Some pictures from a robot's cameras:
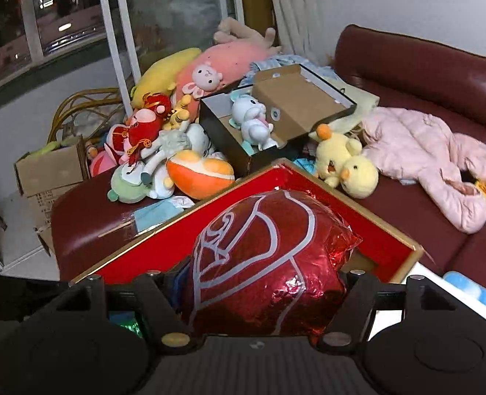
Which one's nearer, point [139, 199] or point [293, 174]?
point [293, 174]
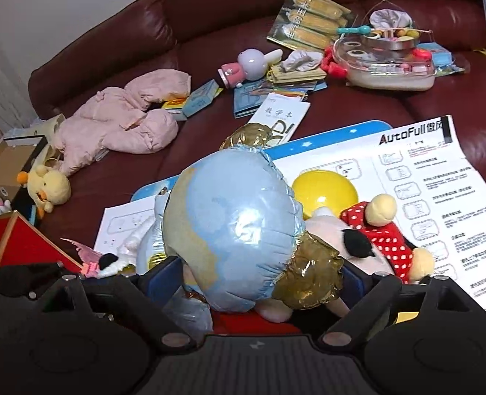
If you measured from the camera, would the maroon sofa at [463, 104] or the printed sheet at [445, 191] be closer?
the printed sheet
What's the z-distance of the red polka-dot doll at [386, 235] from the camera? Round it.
around 28 cm
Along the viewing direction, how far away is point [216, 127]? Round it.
around 75 cm
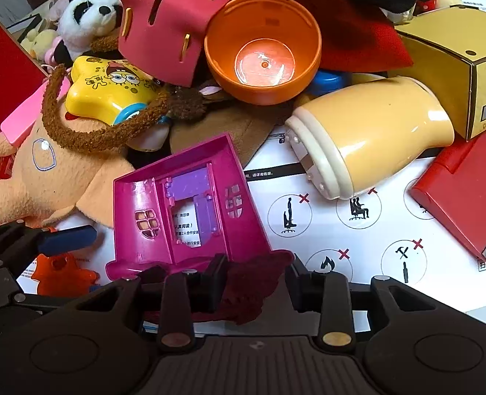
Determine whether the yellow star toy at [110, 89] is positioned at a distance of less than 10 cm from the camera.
no
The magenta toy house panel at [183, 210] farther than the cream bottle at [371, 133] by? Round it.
around 5 cm
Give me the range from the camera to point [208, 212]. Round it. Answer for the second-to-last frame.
around 12 cm
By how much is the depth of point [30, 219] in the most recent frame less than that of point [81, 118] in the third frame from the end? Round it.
130 cm
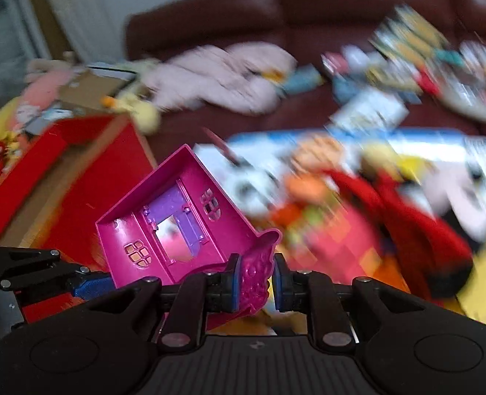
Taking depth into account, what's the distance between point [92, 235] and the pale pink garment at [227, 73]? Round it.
around 81 cm
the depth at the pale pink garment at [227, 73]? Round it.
around 97 cm
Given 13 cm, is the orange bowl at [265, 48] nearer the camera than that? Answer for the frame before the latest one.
no
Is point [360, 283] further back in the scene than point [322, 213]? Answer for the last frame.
no
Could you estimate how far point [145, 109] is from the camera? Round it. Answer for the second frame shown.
around 97 cm
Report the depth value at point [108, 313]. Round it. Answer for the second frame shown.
around 8 cm
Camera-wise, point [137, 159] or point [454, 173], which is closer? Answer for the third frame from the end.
point [454, 173]
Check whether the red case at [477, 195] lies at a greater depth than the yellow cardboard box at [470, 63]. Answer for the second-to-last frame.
yes
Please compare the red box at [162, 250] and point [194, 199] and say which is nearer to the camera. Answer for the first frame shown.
the red box at [162, 250]
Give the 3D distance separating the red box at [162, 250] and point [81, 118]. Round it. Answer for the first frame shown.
around 159 cm
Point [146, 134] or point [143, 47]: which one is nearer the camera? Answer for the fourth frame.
point [146, 134]
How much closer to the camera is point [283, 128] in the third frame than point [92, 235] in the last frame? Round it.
17 cm
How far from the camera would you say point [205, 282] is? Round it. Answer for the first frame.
around 10 cm
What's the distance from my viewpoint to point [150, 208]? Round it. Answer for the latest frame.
around 18 cm
